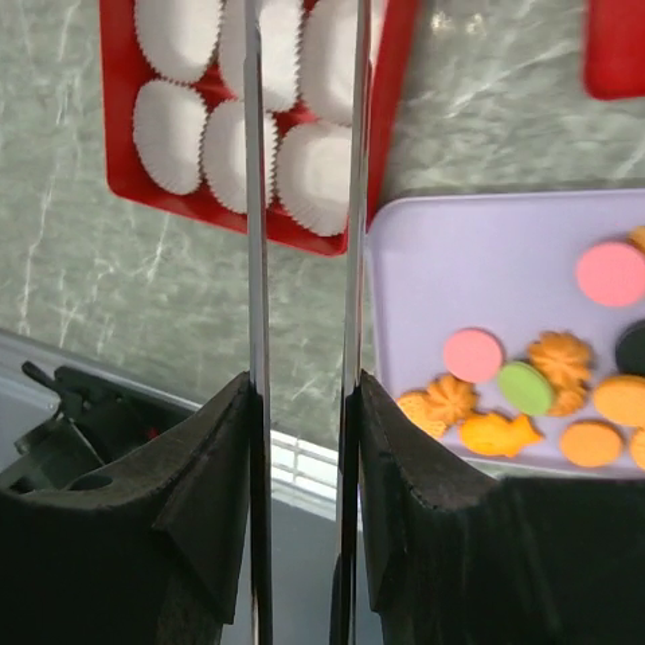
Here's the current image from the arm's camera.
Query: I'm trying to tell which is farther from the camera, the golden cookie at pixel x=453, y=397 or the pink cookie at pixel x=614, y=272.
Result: The golden cookie
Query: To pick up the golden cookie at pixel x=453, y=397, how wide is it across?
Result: About 38 millimeters
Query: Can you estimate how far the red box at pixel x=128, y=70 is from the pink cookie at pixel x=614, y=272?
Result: About 369 millimeters
